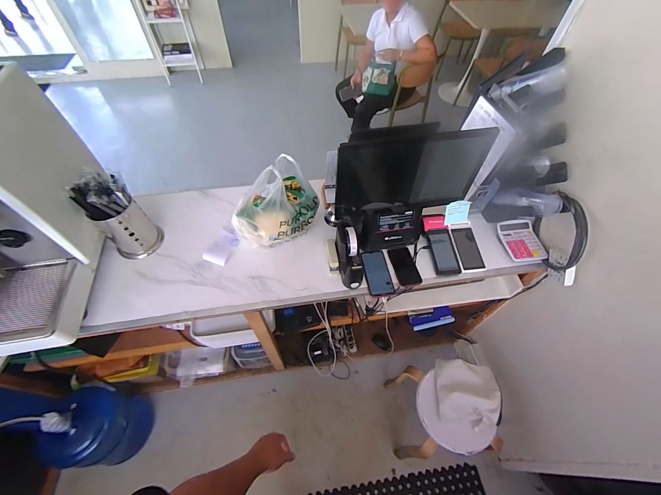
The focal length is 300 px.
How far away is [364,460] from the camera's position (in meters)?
1.298

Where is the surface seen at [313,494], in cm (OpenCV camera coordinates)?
(-7.0, 102.2, 122.3)

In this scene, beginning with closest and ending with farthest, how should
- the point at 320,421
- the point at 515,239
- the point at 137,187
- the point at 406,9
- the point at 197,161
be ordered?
1. the point at 515,239
2. the point at 320,421
3. the point at 406,9
4. the point at 137,187
5. the point at 197,161

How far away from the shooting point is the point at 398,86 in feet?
6.542

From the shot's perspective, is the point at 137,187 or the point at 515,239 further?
the point at 137,187

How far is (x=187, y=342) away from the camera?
3.818 ft

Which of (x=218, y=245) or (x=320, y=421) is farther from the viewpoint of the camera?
(x=320, y=421)

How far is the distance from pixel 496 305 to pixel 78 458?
1.627 metres

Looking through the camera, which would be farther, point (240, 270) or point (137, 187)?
point (137, 187)

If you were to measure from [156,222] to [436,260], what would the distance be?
920 mm

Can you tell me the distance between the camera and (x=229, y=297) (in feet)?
2.792

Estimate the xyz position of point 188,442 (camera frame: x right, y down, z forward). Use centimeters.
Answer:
(-63.7, 87.3, 132.5)

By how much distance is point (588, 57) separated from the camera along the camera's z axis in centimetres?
75.5

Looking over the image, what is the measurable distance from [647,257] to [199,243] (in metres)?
1.226

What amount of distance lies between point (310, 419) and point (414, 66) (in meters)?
2.130

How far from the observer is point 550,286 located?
956 mm

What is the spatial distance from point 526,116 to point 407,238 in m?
0.464

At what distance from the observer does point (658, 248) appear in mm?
680

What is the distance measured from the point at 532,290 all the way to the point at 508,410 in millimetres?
552

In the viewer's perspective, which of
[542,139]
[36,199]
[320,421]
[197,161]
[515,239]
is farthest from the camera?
[197,161]

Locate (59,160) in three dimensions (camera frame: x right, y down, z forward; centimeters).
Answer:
(-69.1, -22.2, 75.4)

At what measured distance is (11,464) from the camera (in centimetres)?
103.0

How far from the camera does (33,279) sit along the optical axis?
0.758 meters
